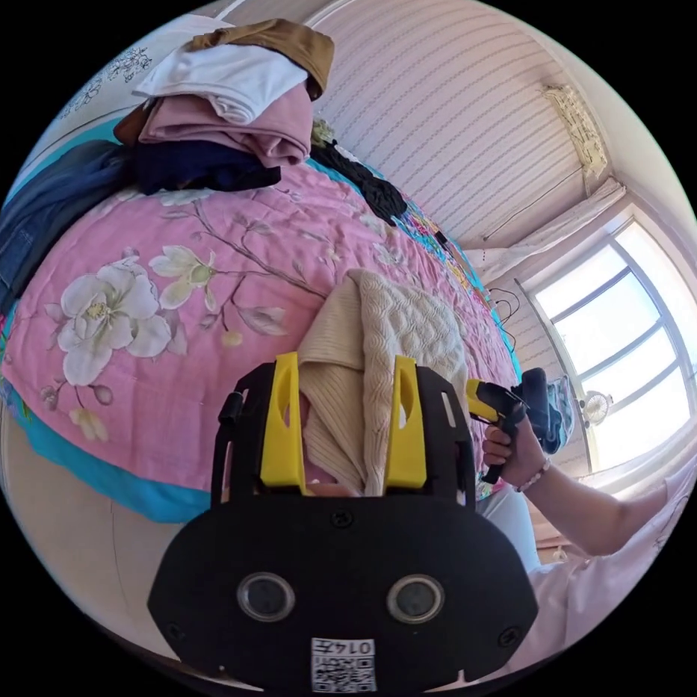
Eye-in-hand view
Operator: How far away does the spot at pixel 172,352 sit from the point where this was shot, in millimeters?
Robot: 120 mm
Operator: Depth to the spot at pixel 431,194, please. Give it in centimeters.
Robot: 130.5 cm
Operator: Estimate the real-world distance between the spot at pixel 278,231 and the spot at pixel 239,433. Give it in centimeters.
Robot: 25.7 cm
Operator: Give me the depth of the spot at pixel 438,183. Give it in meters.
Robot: 1.219 m
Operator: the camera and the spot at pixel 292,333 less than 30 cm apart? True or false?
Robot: True
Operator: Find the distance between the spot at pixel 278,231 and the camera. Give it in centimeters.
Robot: 24.2 cm
